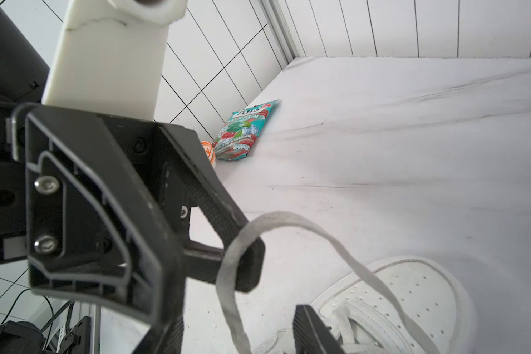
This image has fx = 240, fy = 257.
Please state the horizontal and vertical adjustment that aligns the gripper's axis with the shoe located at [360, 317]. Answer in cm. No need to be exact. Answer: right 9, then down 8
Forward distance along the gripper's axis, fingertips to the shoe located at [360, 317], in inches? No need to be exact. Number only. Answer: 2
